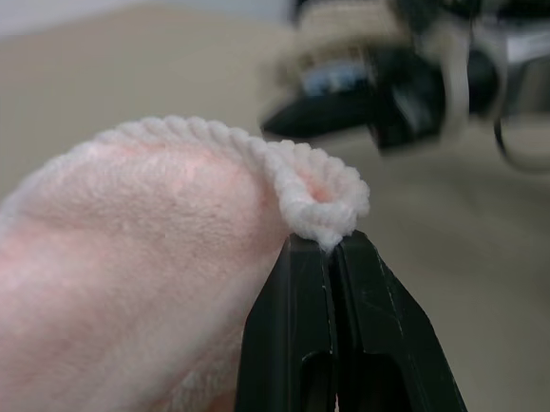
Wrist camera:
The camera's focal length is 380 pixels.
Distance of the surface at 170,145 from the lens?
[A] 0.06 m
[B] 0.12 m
B
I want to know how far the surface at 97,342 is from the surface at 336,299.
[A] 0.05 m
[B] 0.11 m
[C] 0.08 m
C
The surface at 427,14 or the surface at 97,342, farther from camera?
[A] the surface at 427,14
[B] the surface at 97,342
A
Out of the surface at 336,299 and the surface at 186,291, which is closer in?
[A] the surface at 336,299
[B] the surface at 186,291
A
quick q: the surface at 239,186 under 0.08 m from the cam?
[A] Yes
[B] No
B
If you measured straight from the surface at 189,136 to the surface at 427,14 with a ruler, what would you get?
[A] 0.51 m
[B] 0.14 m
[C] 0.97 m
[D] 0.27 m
B
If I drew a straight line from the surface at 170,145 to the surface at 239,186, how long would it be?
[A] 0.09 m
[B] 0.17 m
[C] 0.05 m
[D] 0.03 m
D
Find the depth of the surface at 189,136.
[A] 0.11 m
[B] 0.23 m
A
